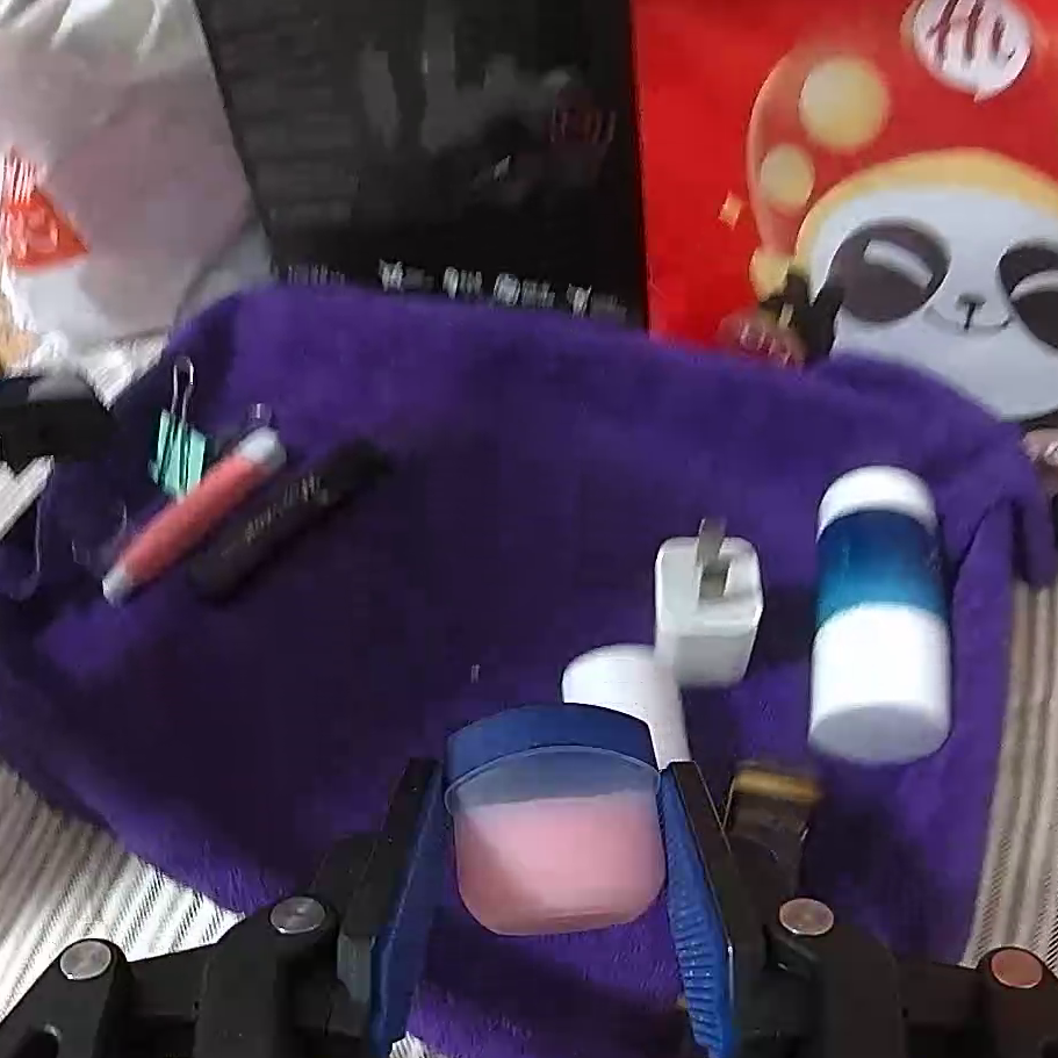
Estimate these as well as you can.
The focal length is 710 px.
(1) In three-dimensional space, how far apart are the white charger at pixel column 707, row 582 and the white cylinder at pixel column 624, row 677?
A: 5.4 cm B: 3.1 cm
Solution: B
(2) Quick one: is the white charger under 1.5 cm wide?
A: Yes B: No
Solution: B
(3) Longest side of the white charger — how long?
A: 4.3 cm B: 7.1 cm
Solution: A
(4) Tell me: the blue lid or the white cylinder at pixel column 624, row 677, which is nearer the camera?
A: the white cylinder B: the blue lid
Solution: B
